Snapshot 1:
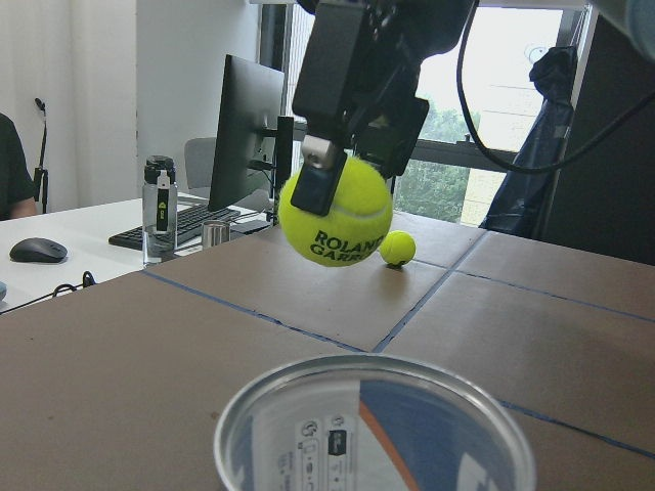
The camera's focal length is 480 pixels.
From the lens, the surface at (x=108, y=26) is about 82.2 in away.
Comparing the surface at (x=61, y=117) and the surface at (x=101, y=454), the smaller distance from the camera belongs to the surface at (x=101, y=454).
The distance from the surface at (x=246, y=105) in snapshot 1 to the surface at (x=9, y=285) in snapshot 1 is 23.1 in.
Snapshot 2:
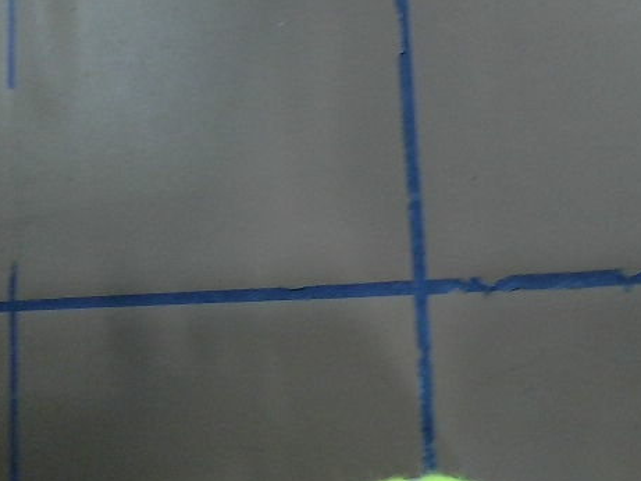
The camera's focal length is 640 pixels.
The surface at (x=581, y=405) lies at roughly 14.5 in from the camera.
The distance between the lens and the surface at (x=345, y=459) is 17.4 in.
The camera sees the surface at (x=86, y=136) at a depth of 23.0 in.
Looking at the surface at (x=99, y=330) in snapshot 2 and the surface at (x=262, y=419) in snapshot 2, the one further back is the surface at (x=99, y=330) in snapshot 2.
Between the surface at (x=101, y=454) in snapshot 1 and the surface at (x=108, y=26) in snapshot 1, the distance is 86.6 in.
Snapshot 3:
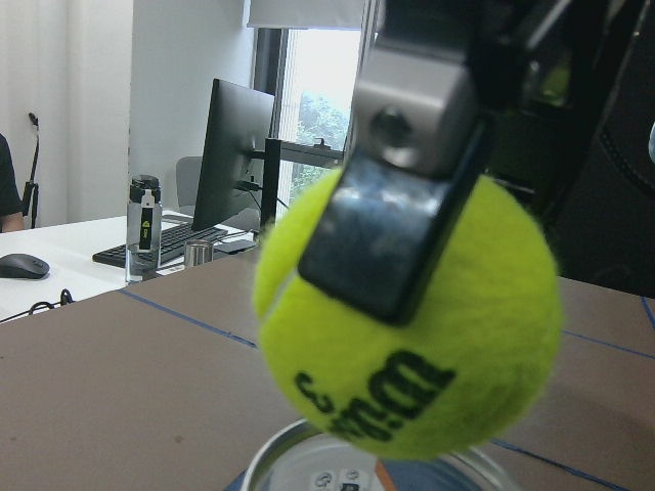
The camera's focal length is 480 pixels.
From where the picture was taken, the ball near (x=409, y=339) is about 3.3 in away.
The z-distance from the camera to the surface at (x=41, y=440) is 16.3 in.
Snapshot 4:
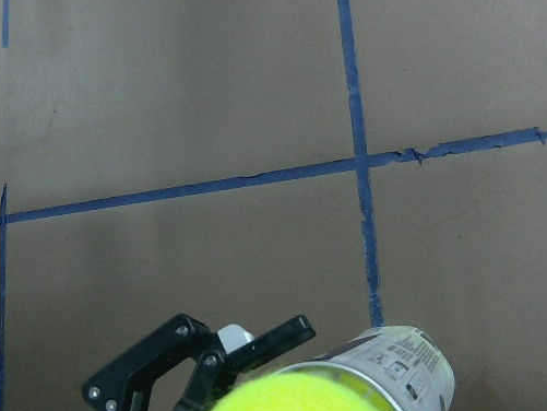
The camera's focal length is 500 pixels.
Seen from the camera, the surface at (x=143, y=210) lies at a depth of 19.0 in.
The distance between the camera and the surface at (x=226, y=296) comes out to 17.3 in.
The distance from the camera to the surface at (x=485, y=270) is 14.5 in.
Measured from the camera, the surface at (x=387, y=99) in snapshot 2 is 17.6 in away.
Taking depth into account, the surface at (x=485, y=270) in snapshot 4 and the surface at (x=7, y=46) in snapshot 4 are 22.1 in apart.
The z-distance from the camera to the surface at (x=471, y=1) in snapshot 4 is 15.8 in.
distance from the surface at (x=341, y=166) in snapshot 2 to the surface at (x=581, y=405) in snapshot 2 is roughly 8.9 in
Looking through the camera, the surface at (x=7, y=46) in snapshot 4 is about 22.9 in away.
